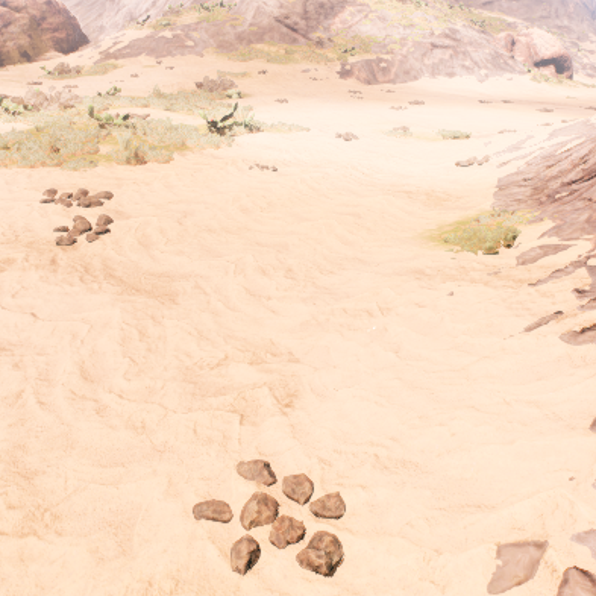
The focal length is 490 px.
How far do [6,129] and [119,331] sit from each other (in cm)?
806

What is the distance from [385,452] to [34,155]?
687 centimetres

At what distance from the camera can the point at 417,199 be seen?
636cm

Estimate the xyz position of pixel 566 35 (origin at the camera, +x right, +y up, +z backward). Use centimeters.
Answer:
(2431, 2383, -4174)

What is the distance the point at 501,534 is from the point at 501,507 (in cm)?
11

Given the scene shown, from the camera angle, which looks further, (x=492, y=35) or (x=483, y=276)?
(x=492, y=35)

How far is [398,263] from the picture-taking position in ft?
14.0

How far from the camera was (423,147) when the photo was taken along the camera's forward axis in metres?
9.65

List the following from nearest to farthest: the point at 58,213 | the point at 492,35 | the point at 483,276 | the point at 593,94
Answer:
the point at 483,276, the point at 58,213, the point at 593,94, the point at 492,35

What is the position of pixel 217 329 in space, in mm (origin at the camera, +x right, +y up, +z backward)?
(-556, -200, -3386)

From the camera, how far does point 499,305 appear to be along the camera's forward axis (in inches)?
124

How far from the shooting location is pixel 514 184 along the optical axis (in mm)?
6046

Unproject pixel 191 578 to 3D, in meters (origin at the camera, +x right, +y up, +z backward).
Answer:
(-0.38, -0.99, -1.88)

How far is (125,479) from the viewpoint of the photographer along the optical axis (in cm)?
229

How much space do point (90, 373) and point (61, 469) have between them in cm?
74

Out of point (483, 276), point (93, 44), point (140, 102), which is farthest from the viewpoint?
point (93, 44)

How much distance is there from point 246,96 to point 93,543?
15.9 meters

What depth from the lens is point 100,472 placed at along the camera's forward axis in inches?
90.8

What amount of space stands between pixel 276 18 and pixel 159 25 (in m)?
5.96

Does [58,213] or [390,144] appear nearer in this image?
[58,213]

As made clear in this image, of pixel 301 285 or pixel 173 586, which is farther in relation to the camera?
pixel 301 285

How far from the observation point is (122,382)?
112 inches

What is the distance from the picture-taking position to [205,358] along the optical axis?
307 cm
